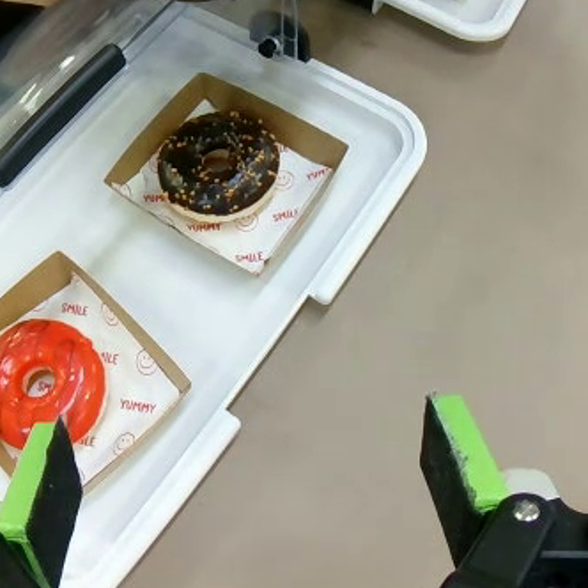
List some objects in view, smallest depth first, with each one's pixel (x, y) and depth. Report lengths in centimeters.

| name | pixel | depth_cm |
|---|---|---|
| chocolate donut | [216, 165] | 48.4 |
| brown cardboard box | [289, 130] | 50.8 |

